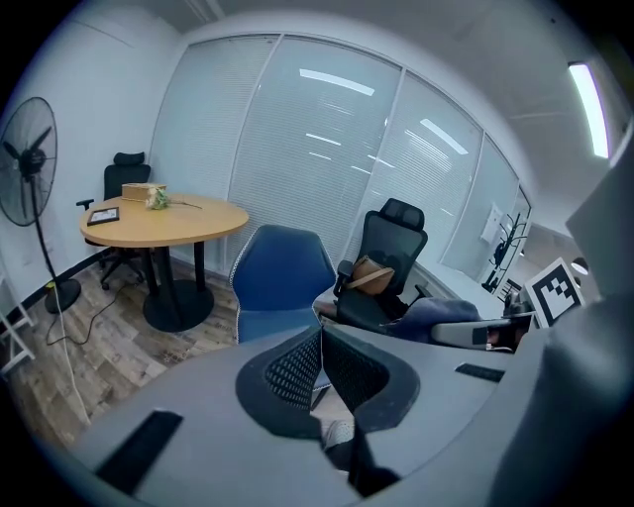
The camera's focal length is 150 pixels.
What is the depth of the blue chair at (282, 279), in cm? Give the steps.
Real size ≈ 42.6 cm
Opposite edges: (232, 286), (333, 273)
Size in the image = √((333 - 232)² + (286 - 273)²) = 102 px
Distance = focal length · real size / size in the image = 150 · 42.6 / 102 = 62.6 cm
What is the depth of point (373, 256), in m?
1.086
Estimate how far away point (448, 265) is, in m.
1.371
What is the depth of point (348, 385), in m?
0.076
